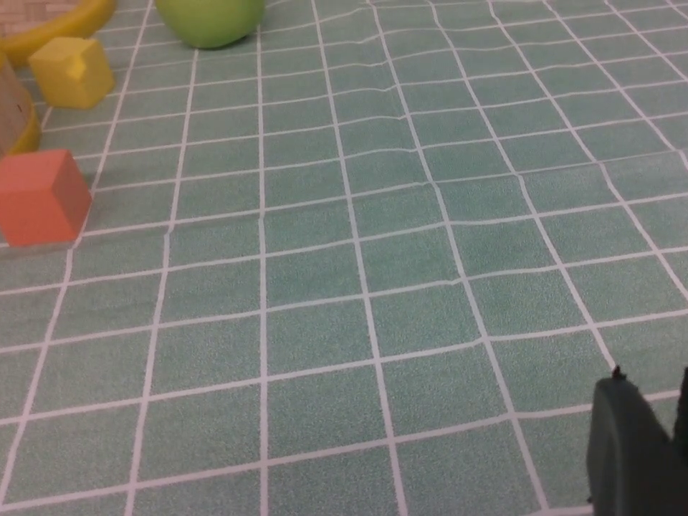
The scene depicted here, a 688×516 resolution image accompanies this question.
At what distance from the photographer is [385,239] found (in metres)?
0.33

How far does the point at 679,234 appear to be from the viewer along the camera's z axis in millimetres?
310

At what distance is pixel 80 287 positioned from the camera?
0.33 meters

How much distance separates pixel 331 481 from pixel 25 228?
22.1 cm

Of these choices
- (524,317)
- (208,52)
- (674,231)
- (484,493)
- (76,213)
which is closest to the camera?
(484,493)

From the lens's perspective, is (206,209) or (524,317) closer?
(524,317)

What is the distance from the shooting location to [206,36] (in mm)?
510

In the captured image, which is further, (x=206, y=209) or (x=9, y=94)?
(x=9, y=94)

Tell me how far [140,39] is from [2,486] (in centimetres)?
39.9

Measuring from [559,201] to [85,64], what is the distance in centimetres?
32.8

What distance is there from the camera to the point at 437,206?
1.148 feet

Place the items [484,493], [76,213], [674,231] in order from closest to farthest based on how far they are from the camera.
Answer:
1. [484,493]
2. [674,231]
3. [76,213]

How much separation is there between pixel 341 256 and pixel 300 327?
0.05m

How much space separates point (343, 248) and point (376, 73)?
0.611 feet

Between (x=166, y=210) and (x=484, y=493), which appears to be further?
(x=166, y=210)

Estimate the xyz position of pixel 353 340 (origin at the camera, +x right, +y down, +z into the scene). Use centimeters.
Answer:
(0.4, 3.6, 28.7)

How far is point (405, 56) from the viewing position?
0.48 meters

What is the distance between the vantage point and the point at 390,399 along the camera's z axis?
0.856 feet

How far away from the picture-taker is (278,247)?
340 millimetres

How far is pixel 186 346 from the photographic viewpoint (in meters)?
0.30

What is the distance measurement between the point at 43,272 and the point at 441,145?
0.751ft

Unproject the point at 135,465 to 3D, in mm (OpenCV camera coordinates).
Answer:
(-79, 79, 255)

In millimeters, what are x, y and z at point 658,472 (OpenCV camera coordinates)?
(40, 27, 80)
